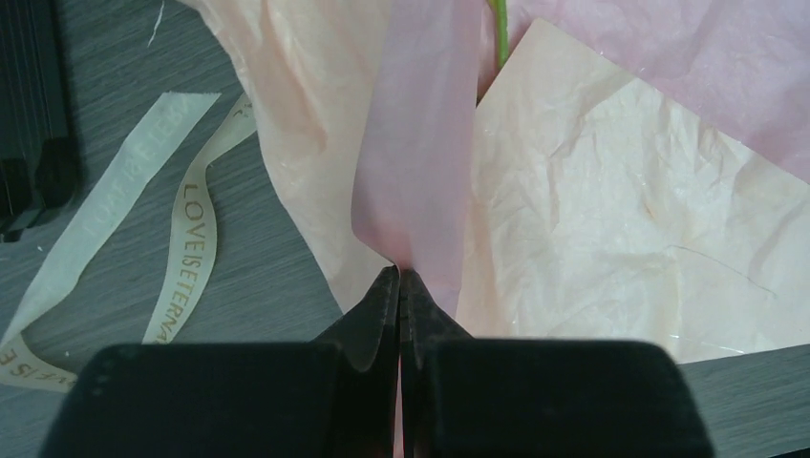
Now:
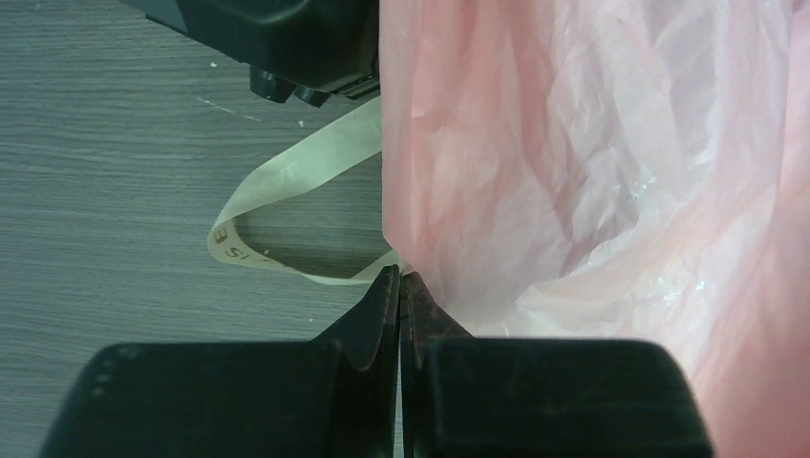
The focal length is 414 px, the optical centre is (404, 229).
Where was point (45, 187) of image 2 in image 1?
out of view
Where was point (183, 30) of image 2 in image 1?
out of view
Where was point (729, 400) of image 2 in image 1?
hidden
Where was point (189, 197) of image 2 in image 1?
out of view
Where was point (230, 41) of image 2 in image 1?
out of view
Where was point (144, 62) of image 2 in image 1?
out of view
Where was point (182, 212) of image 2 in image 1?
out of view
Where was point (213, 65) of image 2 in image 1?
out of view
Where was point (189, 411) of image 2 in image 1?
on the gripper
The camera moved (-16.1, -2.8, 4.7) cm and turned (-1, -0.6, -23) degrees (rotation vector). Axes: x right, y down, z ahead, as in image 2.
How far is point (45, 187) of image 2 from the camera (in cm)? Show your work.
Match in image 1: out of view, so can't triangulate
Estimated depth: about 24.4 cm
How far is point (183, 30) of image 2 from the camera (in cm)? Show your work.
Match in image 1: out of view, so can't triangulate
Estimated depth: about 12.2 cm
